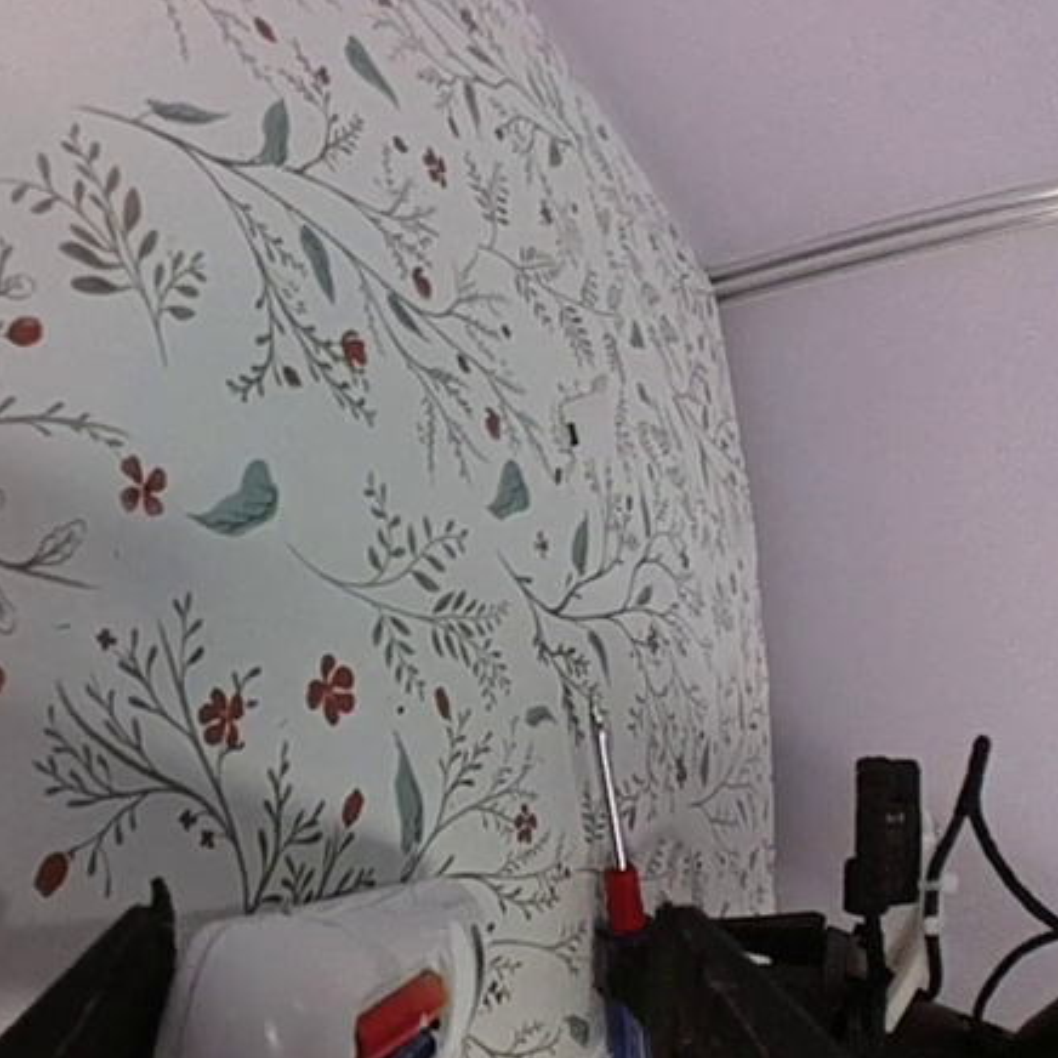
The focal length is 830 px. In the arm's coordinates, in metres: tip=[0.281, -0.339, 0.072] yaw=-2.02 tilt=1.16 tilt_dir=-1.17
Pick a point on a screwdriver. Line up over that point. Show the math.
Screwdriver: pixel (622, 930)
Spot straight below the gripper: (92, 889)
Error right in the picture ≈ 0.223 m
Error up in the picture ≈ -0.037 m
Picture right, in the arm's axes = (cos(yaw), sin(yaw)) = (cos(-2.02), sin(-2.02)) = (-0.434, -0.901)
Picture up, in the arm's axes = (-sin(yaw), cos(yaw)) = (0.901, -0.434)
Move = error right × picture right + error up × picture up = 0.223 × (-0.434, -0.901) + (-0.037) × (0.901, -0.434) = (-0.130, -0.185) m
Goal = tip + move = (0.281, -0.339) + (-0.130, -0.185) = (0.151, -0.524) m
Length of the move = √((-0.130)² + (-0.185)²) = 0.226 m
Lined up already (within 0.02 m)? 0.226 ≥ 0.02, so no
